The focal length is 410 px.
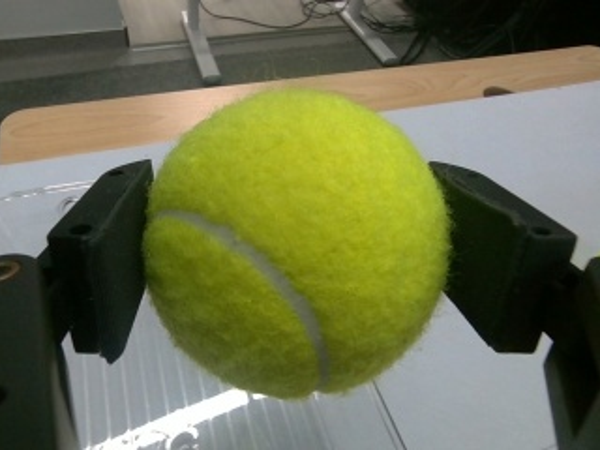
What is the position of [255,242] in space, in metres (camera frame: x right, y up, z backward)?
(-0.008, -0.003, -0.076)

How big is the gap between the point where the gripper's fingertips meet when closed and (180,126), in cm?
32.2

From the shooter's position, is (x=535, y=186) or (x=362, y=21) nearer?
(x=535, y=186)

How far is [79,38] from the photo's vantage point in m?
1.525

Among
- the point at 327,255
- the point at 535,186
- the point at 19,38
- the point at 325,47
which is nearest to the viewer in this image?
the point at 327,255

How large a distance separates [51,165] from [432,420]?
328mm

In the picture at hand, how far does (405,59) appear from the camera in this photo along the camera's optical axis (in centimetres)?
184.8

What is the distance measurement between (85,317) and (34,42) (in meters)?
1.879

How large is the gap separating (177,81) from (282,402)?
149.7cm

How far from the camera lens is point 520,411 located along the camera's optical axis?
256 mm

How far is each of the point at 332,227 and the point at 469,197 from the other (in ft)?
0.125

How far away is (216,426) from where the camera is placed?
21.6cm

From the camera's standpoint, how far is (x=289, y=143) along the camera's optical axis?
3.12 inches

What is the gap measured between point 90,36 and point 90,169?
155.4 centimetres

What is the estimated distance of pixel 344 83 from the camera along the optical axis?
1.587 ft

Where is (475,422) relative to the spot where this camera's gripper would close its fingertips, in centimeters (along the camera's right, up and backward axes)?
(10.7, -12.0, -13.9)

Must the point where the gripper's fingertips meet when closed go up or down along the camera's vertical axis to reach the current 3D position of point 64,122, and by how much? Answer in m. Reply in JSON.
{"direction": "up", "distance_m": 0.094}

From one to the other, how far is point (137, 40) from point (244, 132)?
1.844 metres

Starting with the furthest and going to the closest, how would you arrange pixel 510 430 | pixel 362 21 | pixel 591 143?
pixel 362 21, pixel 591 143, pixel 510 430

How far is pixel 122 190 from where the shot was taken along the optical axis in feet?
0.289

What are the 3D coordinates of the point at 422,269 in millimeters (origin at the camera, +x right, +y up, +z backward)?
(25, -9, -85)

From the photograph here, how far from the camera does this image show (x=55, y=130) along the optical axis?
1.196 feet

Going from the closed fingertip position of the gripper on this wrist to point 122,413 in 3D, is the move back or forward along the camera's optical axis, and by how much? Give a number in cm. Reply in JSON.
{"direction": "forward", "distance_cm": 10.2}

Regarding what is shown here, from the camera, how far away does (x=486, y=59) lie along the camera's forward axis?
0.572m

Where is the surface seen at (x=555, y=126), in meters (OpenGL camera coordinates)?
(0.269, 0.104, -0.454)

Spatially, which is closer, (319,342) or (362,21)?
(319,342)

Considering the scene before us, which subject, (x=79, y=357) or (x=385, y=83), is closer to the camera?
(x=79, y=357)
